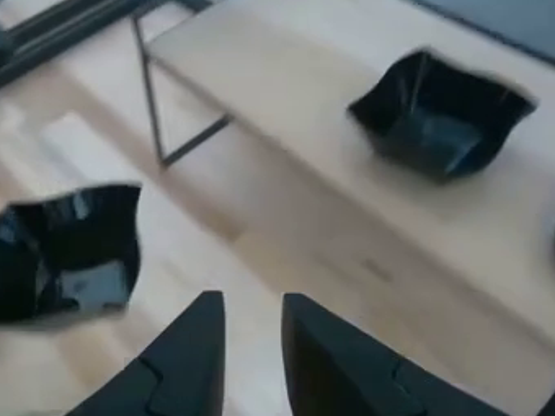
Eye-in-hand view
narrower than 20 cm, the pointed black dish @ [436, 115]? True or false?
True
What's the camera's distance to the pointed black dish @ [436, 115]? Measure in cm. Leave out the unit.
35.2
